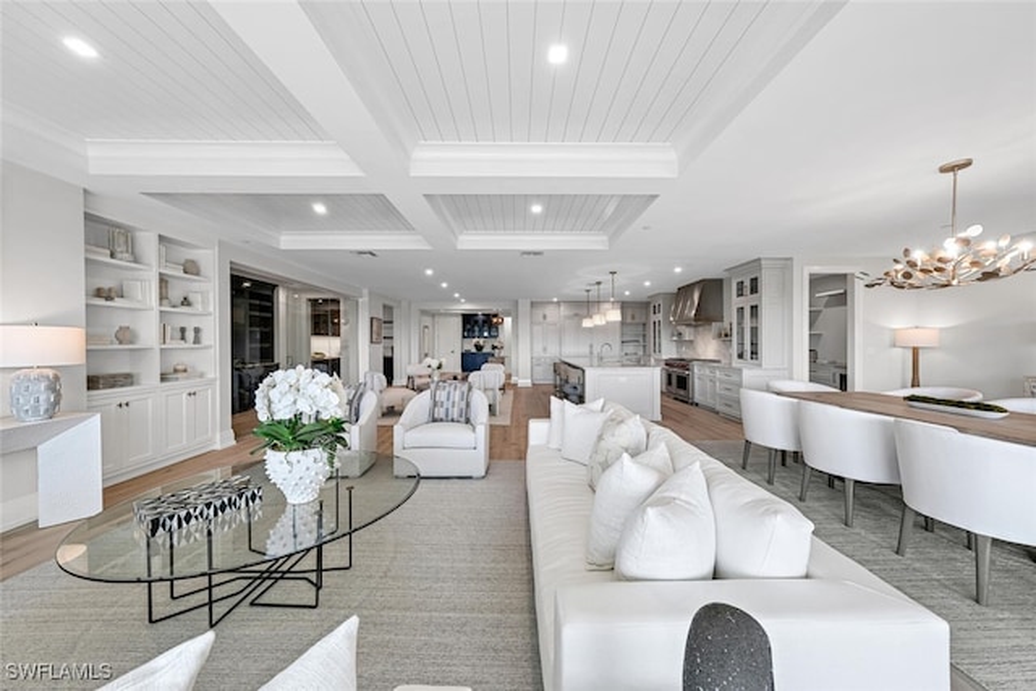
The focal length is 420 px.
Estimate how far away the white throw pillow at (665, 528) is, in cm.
119.5
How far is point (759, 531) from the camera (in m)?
1.202
